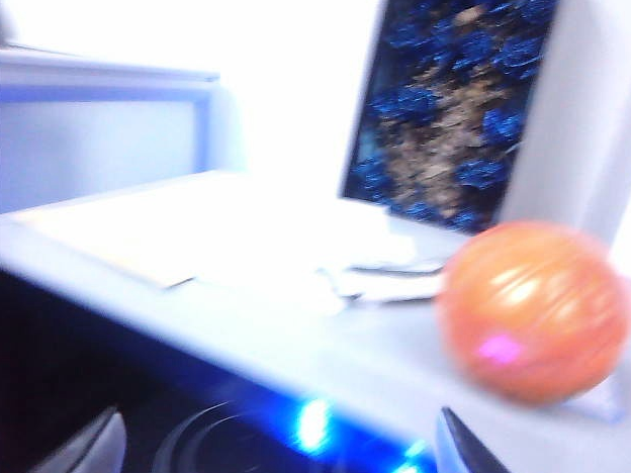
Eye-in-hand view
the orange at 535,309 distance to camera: 17.2cm
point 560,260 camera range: 17.6cm
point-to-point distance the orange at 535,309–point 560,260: 2.2cm
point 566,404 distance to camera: 20.4cm
